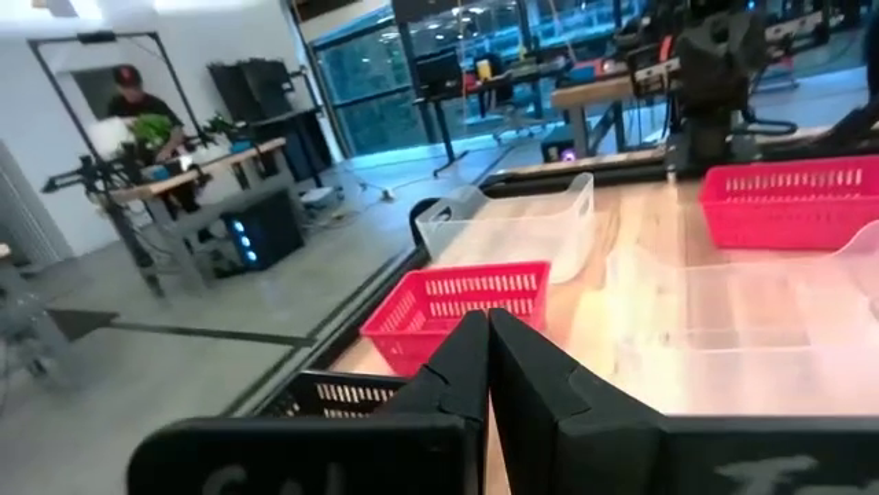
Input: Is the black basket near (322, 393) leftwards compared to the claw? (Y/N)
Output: Y
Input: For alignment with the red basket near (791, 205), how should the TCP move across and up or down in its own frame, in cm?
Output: 31.7 centimeters to the right / 4.5 centimeters down
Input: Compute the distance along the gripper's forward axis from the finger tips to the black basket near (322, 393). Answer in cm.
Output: 20.0 centimeters
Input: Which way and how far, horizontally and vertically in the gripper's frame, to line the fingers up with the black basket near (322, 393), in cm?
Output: 10.9 centimeters to the left / 17.4 centimeters down
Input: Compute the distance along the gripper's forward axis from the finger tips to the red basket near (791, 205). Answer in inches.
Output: 12.2 inches
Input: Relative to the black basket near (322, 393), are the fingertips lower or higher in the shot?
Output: higher
